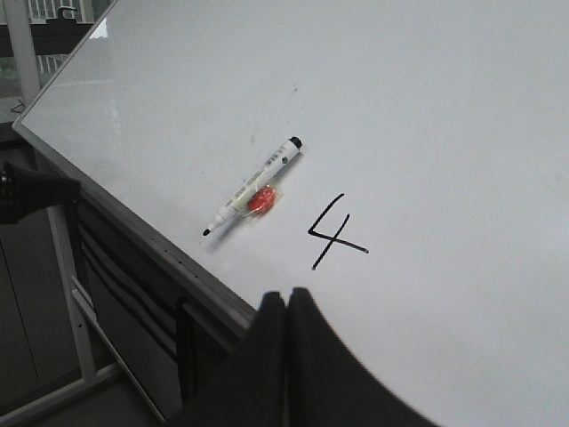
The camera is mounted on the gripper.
Is the point at (340, 294) at less than 140 millimeters from the camera? no
Is the point at (552, 365) located more distant from the camera compared to the point at (24, 318)? no
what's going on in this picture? a white marker with a black end and a small red item in clear wrapping lie on a white table next to a handwritten black 4, with dark gripper parts showing at the edges.
How much further from the lens than the point at (394, 255) is the metal stand leg located at (68, 289)? approx. 838 millimeters
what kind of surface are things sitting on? a smooth white tabletop
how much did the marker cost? can't tell its price from the photo.
